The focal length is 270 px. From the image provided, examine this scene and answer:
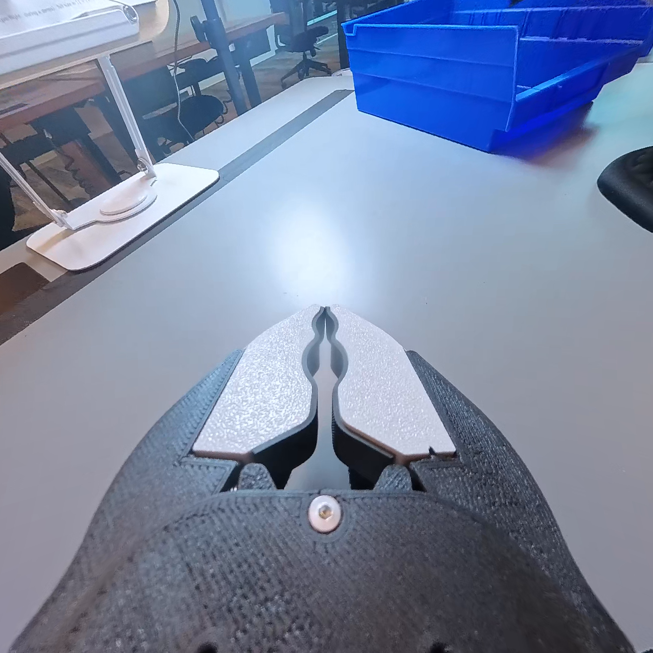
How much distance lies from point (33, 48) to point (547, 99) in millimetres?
478

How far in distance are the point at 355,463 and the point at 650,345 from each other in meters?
0.201

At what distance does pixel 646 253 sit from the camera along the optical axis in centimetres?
19.8

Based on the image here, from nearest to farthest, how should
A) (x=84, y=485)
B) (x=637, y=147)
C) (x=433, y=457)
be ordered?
(x=433, y=457)
(x=84, y=485)
(x=637, y=147)

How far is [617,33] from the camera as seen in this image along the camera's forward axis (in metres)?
0.310

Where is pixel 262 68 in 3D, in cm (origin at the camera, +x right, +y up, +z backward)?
(-99.0, 401.2, -425.5)

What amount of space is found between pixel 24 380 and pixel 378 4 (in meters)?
3.957

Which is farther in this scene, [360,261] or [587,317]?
[360,261]

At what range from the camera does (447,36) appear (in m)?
0.279

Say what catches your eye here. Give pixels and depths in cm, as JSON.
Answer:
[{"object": "white stand", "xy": [120, 219], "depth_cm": 34.4}, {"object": "bare desk", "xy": [388, 212], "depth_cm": 27.8}, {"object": "bin", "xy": [459, 70], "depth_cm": 28.8}]

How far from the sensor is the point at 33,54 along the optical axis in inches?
9.08

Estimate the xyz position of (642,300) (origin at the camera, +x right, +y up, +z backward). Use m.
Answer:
(0.203, 0.017, -0.176)

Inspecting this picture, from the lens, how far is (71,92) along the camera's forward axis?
3.534 feet

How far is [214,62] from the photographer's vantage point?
161.6cm

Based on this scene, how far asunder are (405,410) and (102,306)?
29.9 centimetres

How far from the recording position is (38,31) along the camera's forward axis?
226 millimetres

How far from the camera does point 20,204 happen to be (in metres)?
2.441

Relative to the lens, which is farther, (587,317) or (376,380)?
(587,317)
